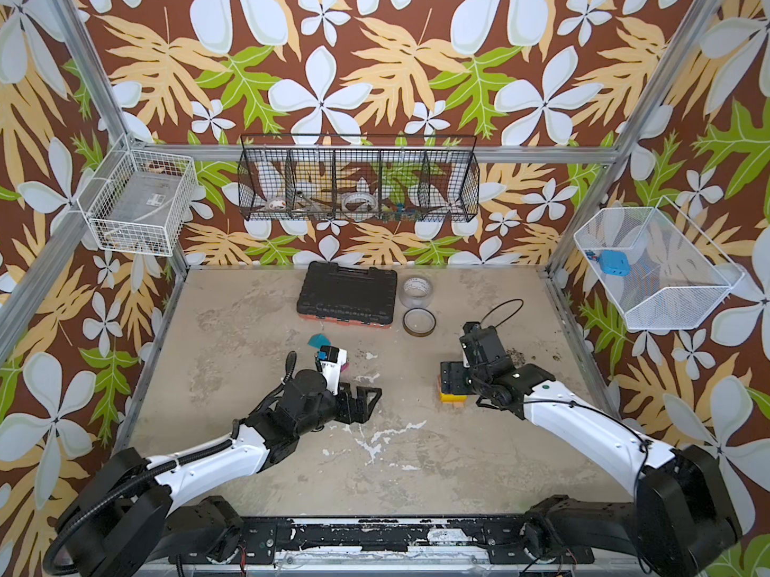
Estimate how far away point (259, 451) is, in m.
0.574
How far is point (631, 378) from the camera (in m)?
0.923
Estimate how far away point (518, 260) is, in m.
1.261
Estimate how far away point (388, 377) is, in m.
0.989
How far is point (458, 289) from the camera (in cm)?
118.8
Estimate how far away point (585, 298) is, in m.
1.115
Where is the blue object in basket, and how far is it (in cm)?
(613, 262), 87.3 cm
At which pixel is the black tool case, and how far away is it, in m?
(362, 297), 1.087 m
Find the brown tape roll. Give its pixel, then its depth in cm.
(418, 322), 109.3 cm
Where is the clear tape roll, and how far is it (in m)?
(416, 291), 1.164 m
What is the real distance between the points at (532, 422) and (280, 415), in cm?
40.0
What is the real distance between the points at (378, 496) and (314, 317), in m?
0.477
